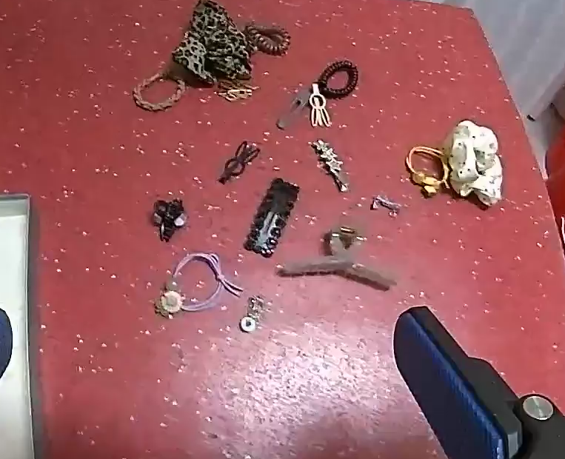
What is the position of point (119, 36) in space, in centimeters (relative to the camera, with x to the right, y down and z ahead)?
(-20.0, -24.2, 51.2)

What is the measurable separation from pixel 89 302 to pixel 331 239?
233 millimetres

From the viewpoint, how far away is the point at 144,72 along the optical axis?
0.493 m

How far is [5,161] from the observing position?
0.415m

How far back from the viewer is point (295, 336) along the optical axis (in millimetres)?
399

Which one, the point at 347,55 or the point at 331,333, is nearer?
the point at 331,333

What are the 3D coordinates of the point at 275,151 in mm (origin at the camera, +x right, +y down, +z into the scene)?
(-7, -81, 475)

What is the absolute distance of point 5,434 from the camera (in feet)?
1.014

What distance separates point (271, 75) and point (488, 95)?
1.020 feet

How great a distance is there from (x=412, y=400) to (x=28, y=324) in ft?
1.125

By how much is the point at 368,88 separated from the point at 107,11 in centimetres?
36.0

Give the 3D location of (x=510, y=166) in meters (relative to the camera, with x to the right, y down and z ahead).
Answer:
(0.294, -0.070, 0.528)

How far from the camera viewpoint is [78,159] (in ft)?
1.418

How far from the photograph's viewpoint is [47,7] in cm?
51.9

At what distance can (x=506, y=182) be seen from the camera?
0.517m

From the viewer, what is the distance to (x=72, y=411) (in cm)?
33.6

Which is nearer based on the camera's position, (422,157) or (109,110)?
(109,110)

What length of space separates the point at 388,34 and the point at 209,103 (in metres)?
0.288

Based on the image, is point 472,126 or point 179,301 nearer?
point 179,301

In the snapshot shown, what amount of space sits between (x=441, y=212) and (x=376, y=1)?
13.75 inches

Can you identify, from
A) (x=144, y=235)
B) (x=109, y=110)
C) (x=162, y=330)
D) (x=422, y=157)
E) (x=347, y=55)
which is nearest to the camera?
(x=162, y=330)

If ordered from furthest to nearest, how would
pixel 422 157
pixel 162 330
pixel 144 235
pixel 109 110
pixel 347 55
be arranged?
pixel 347 55 → pixel 422 157 → pixel 109 110 → pixel 144 235 → pixel 162 330

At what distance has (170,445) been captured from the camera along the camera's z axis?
0.342m
